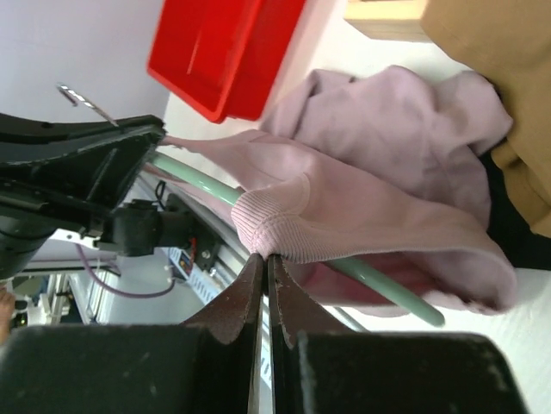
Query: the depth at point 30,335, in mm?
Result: I'd estimate 34 mm.
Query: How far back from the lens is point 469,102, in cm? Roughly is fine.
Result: It's 24 cm away.
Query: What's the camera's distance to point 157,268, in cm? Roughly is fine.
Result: Maybe 71 cm.
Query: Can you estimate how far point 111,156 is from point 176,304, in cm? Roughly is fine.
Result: Close to 45 cm.
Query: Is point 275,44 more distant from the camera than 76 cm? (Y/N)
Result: N
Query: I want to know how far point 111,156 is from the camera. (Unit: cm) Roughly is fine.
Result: Close to 25 cm.
